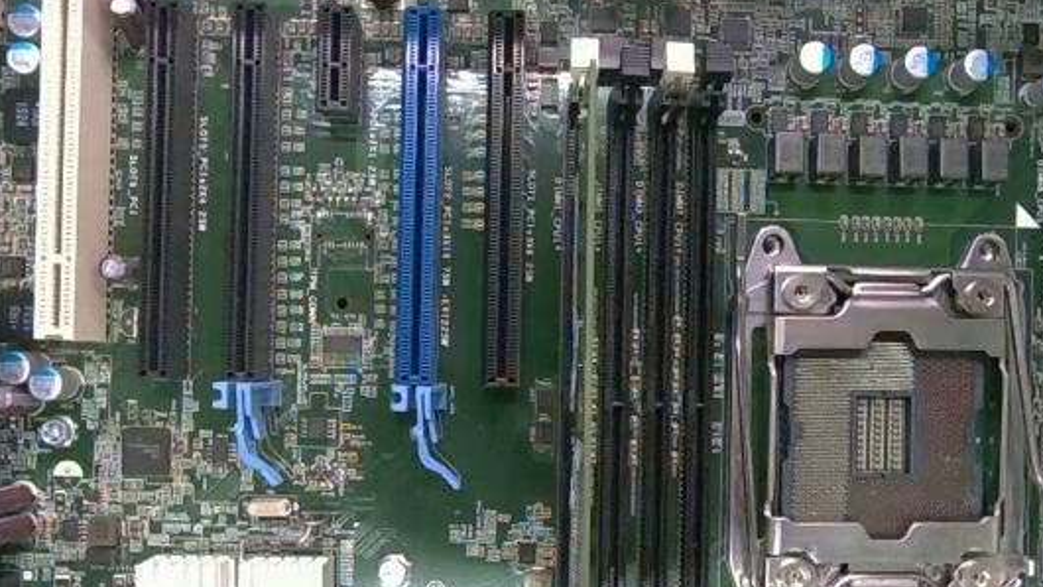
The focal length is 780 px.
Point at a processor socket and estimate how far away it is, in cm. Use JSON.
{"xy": [880, 491], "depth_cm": 19.7}
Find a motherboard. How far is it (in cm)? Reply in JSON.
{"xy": [439, 274], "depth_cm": 19.6}
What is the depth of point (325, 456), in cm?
19.5
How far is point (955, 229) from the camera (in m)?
0.20
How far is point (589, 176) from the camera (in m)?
0.17
